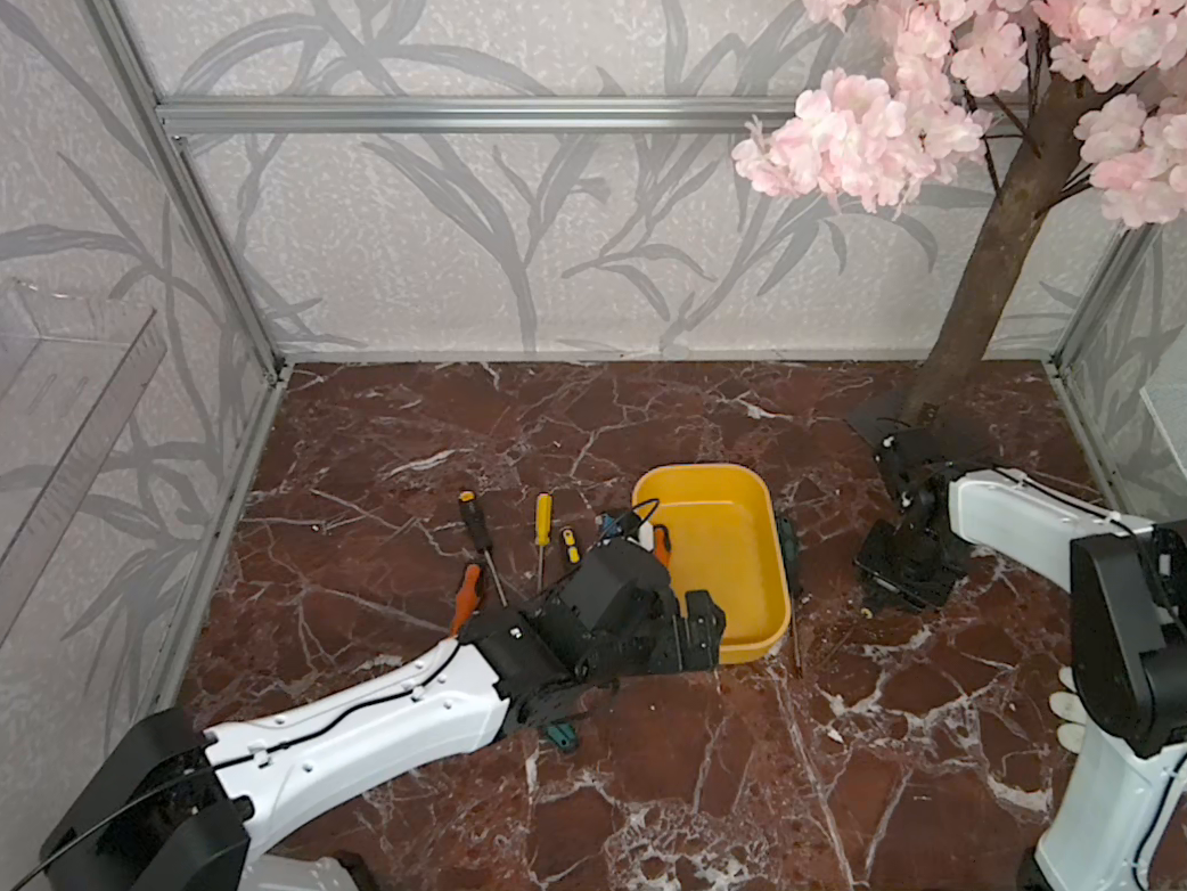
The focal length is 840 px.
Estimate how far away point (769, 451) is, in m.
1.129
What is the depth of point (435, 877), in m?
0.794
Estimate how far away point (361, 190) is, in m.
1.056
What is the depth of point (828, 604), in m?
0.977
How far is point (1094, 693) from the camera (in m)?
0.545
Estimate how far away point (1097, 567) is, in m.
0.527
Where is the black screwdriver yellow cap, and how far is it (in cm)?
(468, 505), 104.7 cm
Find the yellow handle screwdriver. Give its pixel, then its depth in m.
(543, 509), 1.048 m
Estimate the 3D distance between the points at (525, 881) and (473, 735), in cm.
33.2
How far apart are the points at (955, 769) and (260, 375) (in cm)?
105.7
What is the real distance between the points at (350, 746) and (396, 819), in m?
0.410
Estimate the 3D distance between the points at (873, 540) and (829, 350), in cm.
43.6
